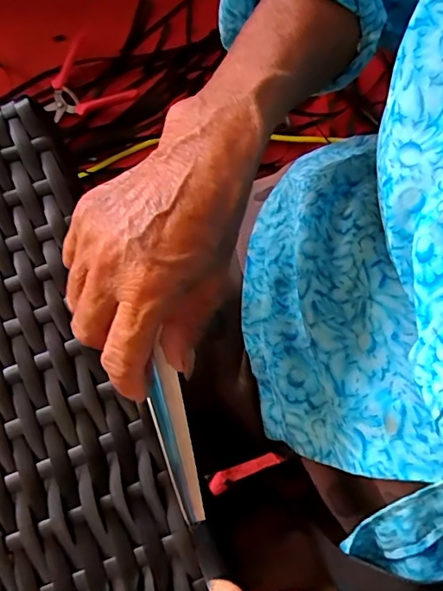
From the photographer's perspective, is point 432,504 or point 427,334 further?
point 432,504

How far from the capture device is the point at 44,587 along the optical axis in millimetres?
261

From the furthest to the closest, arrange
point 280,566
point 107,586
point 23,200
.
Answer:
point 280,566 > point 23,200 > point 107,586

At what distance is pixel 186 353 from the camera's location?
0.257 metres

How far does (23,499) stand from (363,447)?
0.176 meters

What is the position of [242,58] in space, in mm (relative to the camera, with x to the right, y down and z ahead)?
(11, -123, 246)

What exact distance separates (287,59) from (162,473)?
0.223 meters

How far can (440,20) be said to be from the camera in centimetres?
19.7

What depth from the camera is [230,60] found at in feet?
0.814

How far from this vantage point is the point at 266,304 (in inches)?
11.99

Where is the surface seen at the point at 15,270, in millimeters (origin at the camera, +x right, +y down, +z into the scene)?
(-117, -15, 281)

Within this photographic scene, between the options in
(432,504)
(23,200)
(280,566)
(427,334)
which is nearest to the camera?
(427,334)

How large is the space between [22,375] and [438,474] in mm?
215

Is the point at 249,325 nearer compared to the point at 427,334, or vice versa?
the point at 427,334

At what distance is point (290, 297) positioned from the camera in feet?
1.019

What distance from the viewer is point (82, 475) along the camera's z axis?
0.876 ft

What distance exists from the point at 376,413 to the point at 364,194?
0.128 meters

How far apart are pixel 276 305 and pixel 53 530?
17.2cm

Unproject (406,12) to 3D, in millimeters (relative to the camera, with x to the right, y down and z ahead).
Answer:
(115, -176, 292)

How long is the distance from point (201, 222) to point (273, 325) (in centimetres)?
10.8

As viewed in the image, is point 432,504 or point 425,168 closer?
point 425,168

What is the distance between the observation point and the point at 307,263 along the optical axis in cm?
28.2

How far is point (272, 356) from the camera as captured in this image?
0.295 metres
